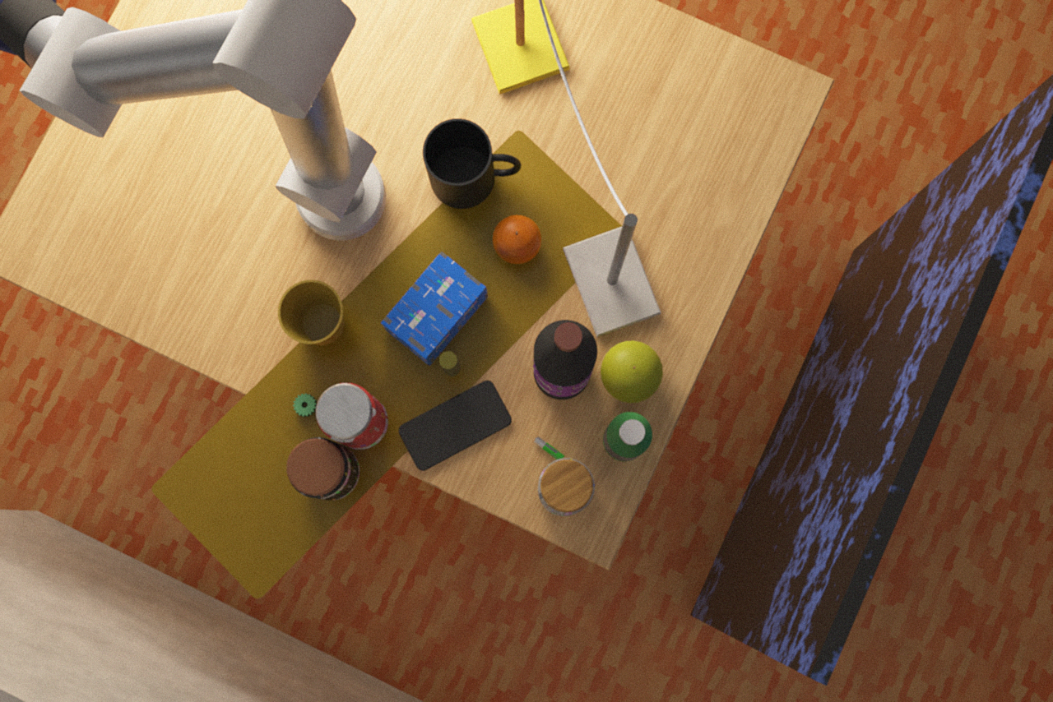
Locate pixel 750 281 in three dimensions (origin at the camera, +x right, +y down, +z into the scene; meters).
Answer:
(0.427, -0.132, 2.343)

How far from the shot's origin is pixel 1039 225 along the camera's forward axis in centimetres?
235.6

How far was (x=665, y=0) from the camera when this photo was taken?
7.962 ft

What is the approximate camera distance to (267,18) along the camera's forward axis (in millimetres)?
1053

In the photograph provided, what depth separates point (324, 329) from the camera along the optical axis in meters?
1.64

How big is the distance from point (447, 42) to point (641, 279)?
1.411ft

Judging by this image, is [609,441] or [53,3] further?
[609,441]

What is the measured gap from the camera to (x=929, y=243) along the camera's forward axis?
169.6 centimetres

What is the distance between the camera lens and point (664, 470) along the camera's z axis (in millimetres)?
2291

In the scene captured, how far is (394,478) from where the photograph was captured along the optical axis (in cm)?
229.2

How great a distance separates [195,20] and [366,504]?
129.2cm

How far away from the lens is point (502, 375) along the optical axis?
1.64 meters

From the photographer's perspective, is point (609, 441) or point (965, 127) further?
point (965, 127)

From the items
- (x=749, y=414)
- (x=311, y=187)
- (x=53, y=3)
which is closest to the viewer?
(x=53, y=3)

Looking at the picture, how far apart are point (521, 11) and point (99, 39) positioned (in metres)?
0.56

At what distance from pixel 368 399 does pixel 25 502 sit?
1.12 meters

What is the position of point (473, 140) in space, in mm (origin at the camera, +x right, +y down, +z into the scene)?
(-71, -281, 1637)
